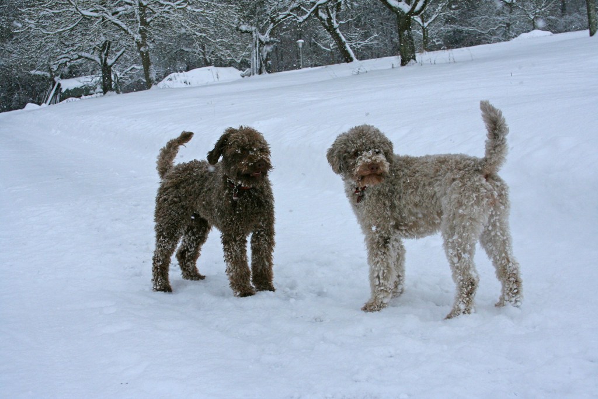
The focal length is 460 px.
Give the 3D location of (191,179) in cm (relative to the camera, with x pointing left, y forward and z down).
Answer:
(123, 523, -23)

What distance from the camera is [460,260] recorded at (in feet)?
12.1

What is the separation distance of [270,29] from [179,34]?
8829 millimetres

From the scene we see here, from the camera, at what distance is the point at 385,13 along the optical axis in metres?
35.8

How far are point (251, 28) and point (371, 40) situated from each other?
1207 centimetres

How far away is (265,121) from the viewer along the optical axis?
11.2 metres

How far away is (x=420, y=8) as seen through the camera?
18203 millimetres

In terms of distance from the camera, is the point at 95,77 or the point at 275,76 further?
the point at 95,77

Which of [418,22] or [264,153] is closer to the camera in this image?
[264,153]

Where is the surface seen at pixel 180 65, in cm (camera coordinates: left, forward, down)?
(1221, 4722, -1374)

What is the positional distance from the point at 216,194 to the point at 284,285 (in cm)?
122

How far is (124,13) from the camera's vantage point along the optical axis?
27047mm

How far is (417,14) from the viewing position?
18500 millimetres

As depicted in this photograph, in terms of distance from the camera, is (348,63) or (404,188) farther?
(348,63)

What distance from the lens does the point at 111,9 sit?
88.3 feet

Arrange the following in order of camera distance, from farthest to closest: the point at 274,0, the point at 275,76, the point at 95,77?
the point at 95,77 > the point at 275,76 > the point at 274,0

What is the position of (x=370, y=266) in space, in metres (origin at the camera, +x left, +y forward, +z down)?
(-0.66, 4.22, 0.61)

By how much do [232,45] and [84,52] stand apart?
407 inches

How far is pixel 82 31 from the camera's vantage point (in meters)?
27.9

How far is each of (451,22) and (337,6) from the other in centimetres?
2310

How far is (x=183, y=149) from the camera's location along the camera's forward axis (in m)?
11.1

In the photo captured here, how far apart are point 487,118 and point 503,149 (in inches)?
10.5

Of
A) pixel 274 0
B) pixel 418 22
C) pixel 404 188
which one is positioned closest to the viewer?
pixel 404 188
